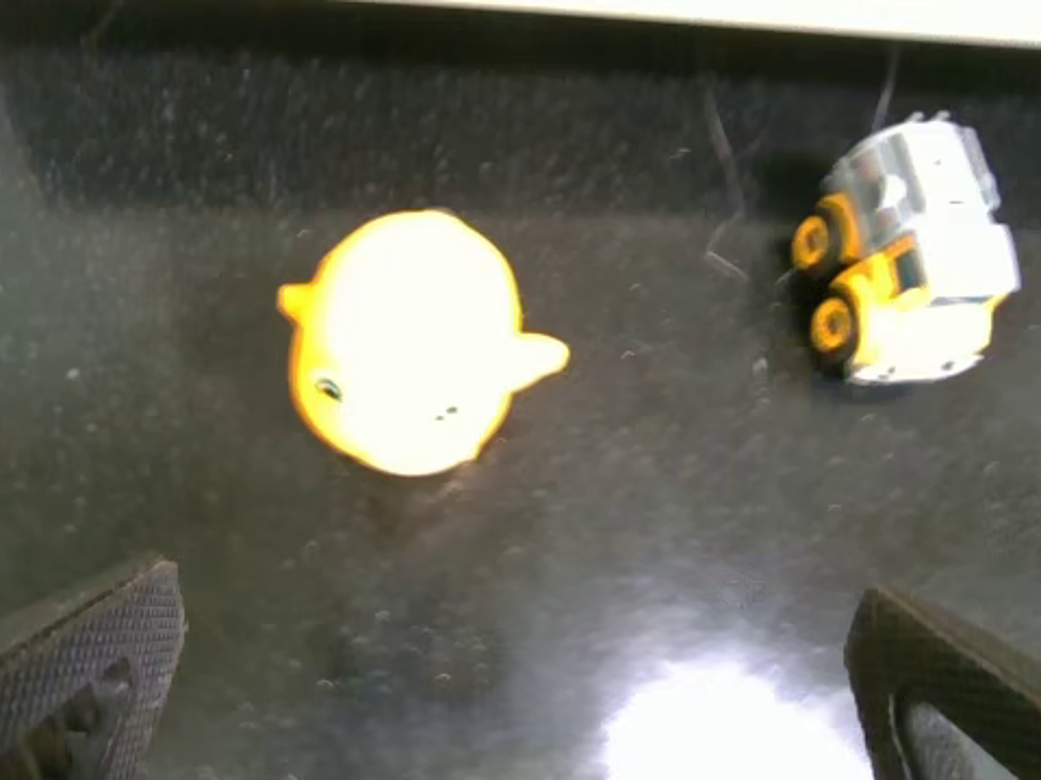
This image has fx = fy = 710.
**Question:** In the camera view, does sliding the yellow duck seen at [413, 354] toward the yellow truck seen at [898, 241] mean moving it right or left?
**Answer:** right

**Question:** If the lens is focused on the yellow truck seen at [898, 241], should I tell the photographer to turn the focus farther or nearer to sharpen the yellow duck seen at [413, 354]?
**Answer:** nearer

**Question:** If the camera's view of one object were obstructed by the other after lining them up, which would be getting obstructed, the yellow truck seen at [898, 241] or the yellow duck seen at [413, 354]?
**Answer:** the yellow truck

**Question:** Suppose a coordinate system puts the yellow duck seen at [413, 354] at a lower x than the yellow truck seen at [898, 241]. Toward which image side, left or right, does x increase?
**Answer:** right

